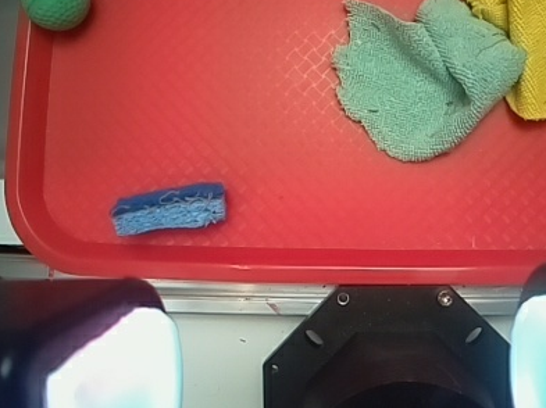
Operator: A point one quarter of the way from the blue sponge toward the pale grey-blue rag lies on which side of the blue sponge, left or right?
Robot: right
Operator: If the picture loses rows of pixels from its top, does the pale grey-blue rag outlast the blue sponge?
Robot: no
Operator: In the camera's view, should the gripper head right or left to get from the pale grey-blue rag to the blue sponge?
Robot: left
